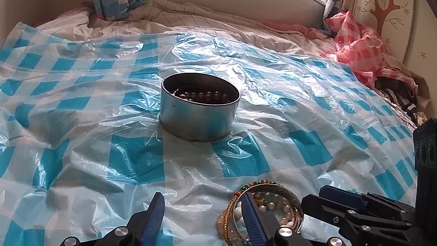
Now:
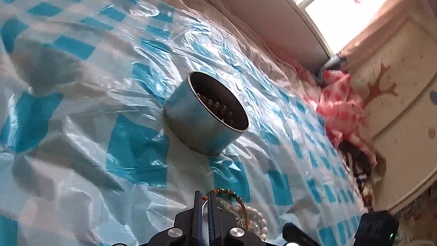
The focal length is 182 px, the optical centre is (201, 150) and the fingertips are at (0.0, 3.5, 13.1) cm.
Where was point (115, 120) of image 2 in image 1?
[110, 140]
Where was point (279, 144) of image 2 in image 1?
[295, 104]
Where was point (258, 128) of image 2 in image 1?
[267, 97]
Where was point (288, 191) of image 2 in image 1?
[322, 146]
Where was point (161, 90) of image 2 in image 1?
[154, 104]
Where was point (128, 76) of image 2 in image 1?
[119, 105]
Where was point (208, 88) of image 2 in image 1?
[195, 84]
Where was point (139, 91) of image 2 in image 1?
[129, 112]
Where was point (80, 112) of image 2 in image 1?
[80, 145]
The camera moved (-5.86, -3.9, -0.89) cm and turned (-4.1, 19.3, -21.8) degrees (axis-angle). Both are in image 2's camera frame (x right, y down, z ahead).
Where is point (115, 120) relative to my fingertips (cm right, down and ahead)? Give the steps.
Same point in image 1: (110, 140)
Lens distortion: small
With the camera's turn undone = (110, 140) rotated by (4.1, -19.3, 21.8) degrees = (30, 66)
Parallax in x = 30 - 115 = -85 px
Pixels from centre = 30 - 201 = -171 px
Depth = (focal length * move right - pixels from centre * move ahead) / parallax = (182 * (-5.86) - (-171) * (-0.89)) / (-85) = (-1066.52 - 152.19) / (-85) = -1218.71 / (-85) = 14.3 cm
Right of the camera ≈ -7.4 cm
Down from the camera ≈ -2.7 cm
From the fingertips = (right, down, depth) - fingertips = (-7.4, -2.7, 14.3) - (0.0, 3.5, 13.1) = (-7.4, -6.2, 1.2) cm
If I closed now, would that point be between the fingertips? no
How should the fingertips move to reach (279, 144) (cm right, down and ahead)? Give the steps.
Same point in image 1: (295, 104)
Lens distortion: too large to triangulate
Estimated depth ≈ 31.4 cm
Right of the camera ≈ 14.4 cm
Down from the camera ≈ -1.2 cm
From the fingertips = (right, down, depth) - fingertips = (14.4, -1.2, 31.4) - (0.0, 3.5, 13.1) = (14.4, -4.7, 18.3) cm
If I closed now, would that point be between the fingertips? no
